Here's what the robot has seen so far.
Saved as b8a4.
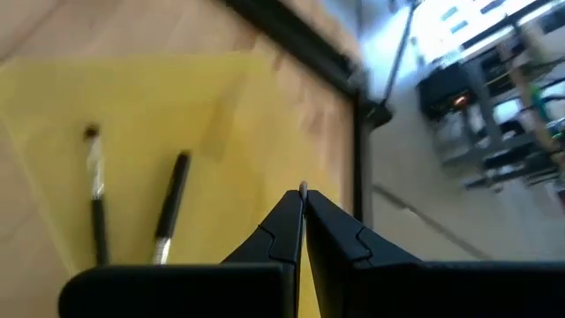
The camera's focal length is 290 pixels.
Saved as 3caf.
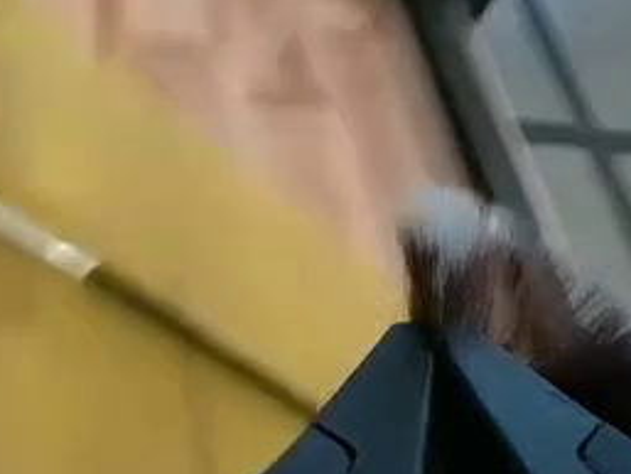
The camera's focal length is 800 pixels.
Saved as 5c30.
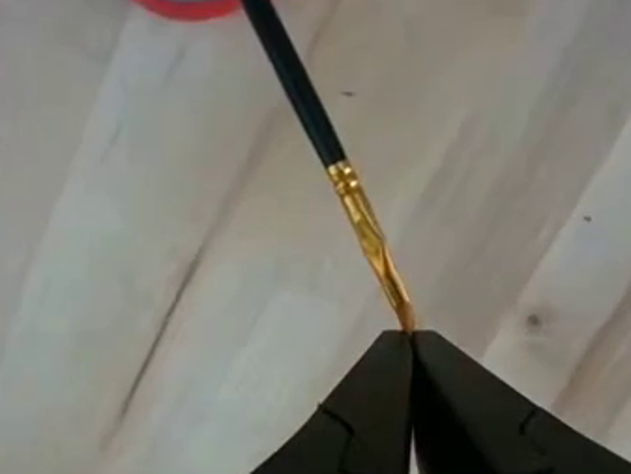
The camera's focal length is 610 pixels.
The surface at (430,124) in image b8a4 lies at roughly 3.14 m from the camera.
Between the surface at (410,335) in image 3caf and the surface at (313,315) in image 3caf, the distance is 0.19 m.
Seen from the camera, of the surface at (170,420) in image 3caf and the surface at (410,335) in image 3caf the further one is the surface at (170,420) in image 3caf.
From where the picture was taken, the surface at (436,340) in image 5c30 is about 0.10 m away.
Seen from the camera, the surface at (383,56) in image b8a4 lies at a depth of 2.98 m.
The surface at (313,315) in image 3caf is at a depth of 0.29 m.
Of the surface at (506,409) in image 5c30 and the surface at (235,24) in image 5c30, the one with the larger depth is the surface at (235,24) in image 5c30.
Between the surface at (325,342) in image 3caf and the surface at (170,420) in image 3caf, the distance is 0.06 m.
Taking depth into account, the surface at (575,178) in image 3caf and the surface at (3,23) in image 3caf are 1.66 m apart.
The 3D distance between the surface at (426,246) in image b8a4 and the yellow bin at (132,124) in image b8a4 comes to 2.42 m.
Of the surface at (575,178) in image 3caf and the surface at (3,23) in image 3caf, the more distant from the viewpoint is the surface at (575,178) in image 3caf.
